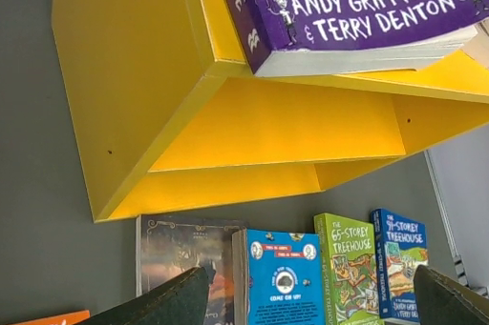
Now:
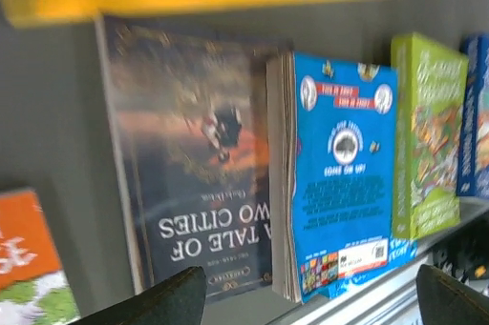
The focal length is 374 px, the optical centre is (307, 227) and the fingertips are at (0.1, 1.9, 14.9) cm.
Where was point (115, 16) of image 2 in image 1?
[146, 214]
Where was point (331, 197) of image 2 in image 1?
[276, 316]
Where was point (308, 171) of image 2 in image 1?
[259, 297]
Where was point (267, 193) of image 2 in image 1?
[233, 315]
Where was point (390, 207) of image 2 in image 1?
[323, 324]
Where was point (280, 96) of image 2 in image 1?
[239, 253]
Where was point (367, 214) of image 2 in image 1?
out of view
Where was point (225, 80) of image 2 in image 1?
[206, 245]
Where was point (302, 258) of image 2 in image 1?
out of view
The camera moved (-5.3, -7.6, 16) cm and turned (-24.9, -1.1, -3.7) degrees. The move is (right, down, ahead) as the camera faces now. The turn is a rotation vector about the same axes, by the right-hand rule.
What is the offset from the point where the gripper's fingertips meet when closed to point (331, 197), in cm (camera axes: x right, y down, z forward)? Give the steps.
Match in image 1: (276, 316)
Lens distortion: small
Corrected for the turn = (276, 316) rotated by (24.9, 1.1, 3.7) degrees = (283, 149)
Shift in x = 283 − 331 = -48 px
Pixels from centre = 283 − 307 = -24 px
Depth = (focal length × move right − pixels from centre × move ahead) / shift = (374 × (-5.3) − (-24) × 16) / (-48) = (-1982.2 − (-384)) / (-48) = -1598.2 / (-48) = 33.3 cm
Right of the camera = (x − centre x) × depth / focal length = (331 − 307) × 33.3 / 374 = 2.1 cm
Down from the camera = (y − centre y) × depth / focal length = (197 − 227) × 33.3 / 374 = -2.7 cm
Offset = (right, down, depth) − fingertips = (2.1, -2.7, 33.3) − (0.1, 1.9, 14.9) = (2.0, -4.6, 18.4) cm
Between the fingers? no
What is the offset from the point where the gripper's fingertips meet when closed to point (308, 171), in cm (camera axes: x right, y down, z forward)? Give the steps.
Match in image 1: (259, 297)
Lens distortion: small
Corrected for the turn = (259, 297) rotated by (24.9, 1.1, 3.7) degrees = (267, 129)
Shift in y = 129 − 171 = -42 px
Pixels from centre = 129 − 227 = -98 px
Depth = (focal length × move down − pixels from centre × move ahead) / shift = (374 × (-7.6) − (-98) × 16) / (-42) = (-2842.4 − (-1568)) / (-42) = -1274.4 / (-42) = 30.3 cm
Right of the camera = (x − centre x) × depth / focal length = (308 − 307) × 30.3 / 374 = 0.1 cm
Down from the camera = (y − centre y) × depth / focal length = (171 − 227) × 30.3 / 374 = -4.5 cm
Offset = (right, down, depth) − fingertips = (0.1, -4.5, 30.3) − (0.1, 1.9, 14.9) = (0.0, -6.4, 15.4) cm
Between the fingers? no
